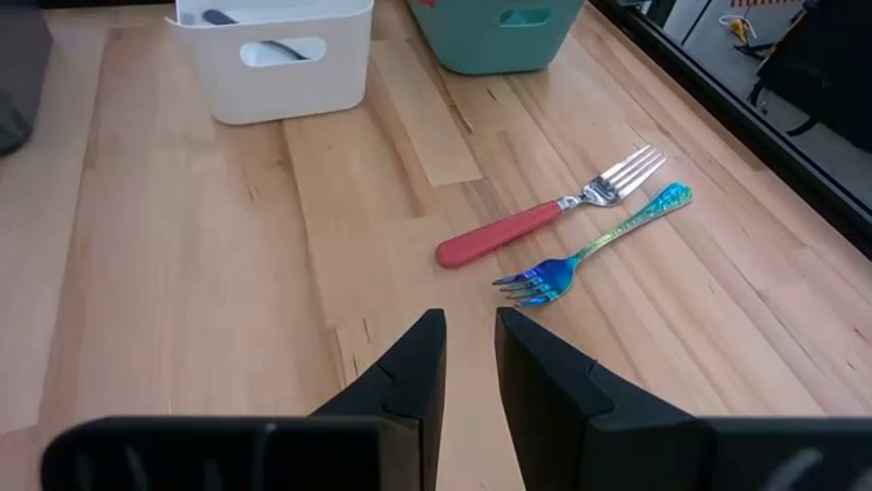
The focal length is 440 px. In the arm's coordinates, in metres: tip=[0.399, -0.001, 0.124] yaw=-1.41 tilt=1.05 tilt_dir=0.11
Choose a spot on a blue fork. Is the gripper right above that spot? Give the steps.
Blue fork: pixel (593, 248)
Where the gripper would land: (430, 462)
Offset right in the picture ≈ 0.110 m
Offset up in the picture ≈ 0.136 m
Picture right, in the arm's axes = (cos(yaw), sin(yaw)) = (cos(-1.41), sin(-1.41)) = (0.160, -0.987)
Picture up, in the arm's axes = (-sin(yaw), cos(yaw)) = (0.987, 0.160)
Move = offset right × picture right + offset up × picture up = 0.110 × (0.160, -0.987) + 0.136 × (0.987, 0.160) = (0.152, -0.087) m
New position = tip + move = (0.399, -0.001) + (0.152, -0.087) = (0.551, -0.088) m
Length of the move = √(0.152² + (-0.087)²) = 0.175 m
Lined up (within 0.02 m)? 0.175 ≥ 0.02, so no
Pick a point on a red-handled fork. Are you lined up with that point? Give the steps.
Red-handled fork: pixel (547, 217)
Where the gripper would land: (430, 462)
Offset right in the picture ≈ 0.079 m
Offset up in the picture ≈ 0.156 m
Picture right, in the arm's axes = (cos(yaw), sin(yaw)) = (cos(-1.41), sin(-1.41)) = (0.160, -0.987)
Picture up, in the arm's axes = (-sin(yaw), cos(yaw)) = (0.987, 0.160)
Move = offset right × picture right + offset up × picture up = 0.079 × (0.160, -0.987) + 0.156 × (0.987, 0.160) = (0.167, -0.053) m
New position = tip + move = (0.399, -0.001) + (0.167, -0.053) = (0.566, -0.054) m
Length of the move = √(0.167² + (-0.053)²) = 0.175 m
Lined up (within 0.02 m)? 0.175 ≥ 0.02, so no
